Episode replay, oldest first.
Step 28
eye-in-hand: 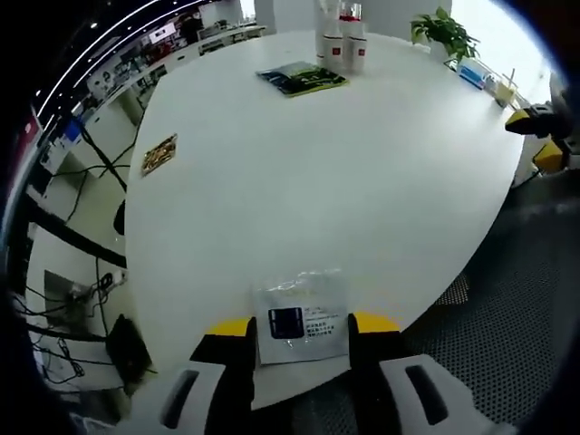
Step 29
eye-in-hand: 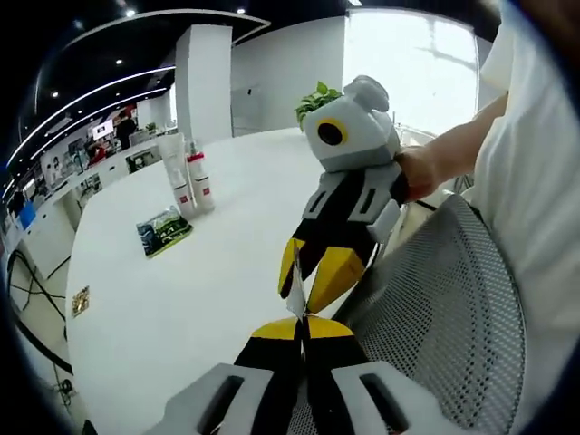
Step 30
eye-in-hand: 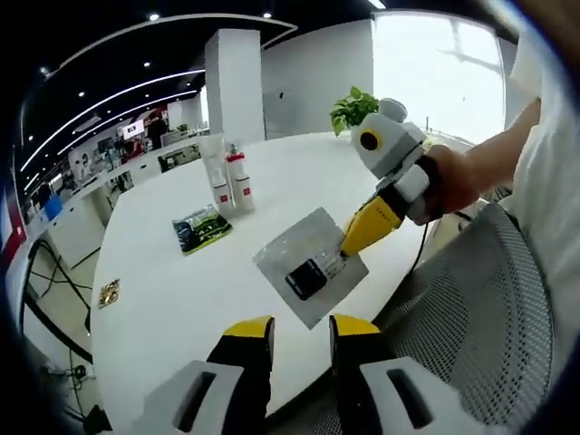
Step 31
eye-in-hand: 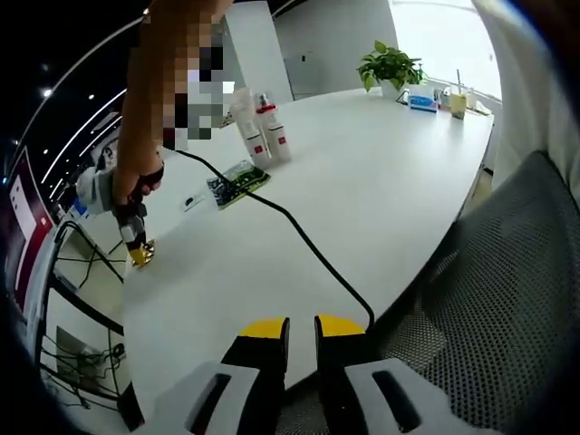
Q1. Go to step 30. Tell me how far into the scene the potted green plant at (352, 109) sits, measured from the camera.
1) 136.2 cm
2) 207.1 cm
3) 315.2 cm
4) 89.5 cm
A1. 4

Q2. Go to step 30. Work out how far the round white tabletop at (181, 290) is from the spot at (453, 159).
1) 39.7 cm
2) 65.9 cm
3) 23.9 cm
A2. 1

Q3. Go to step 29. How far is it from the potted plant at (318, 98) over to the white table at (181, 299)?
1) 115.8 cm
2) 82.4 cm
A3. 1

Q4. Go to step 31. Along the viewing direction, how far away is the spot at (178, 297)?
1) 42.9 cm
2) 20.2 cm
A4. 2

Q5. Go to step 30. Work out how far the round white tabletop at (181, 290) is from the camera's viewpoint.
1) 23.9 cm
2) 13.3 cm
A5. 1

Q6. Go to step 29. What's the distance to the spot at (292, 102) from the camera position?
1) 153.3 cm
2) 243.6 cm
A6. 2

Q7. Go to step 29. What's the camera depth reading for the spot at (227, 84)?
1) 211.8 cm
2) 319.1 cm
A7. 1

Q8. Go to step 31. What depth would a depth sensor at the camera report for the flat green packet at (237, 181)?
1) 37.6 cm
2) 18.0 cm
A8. 1

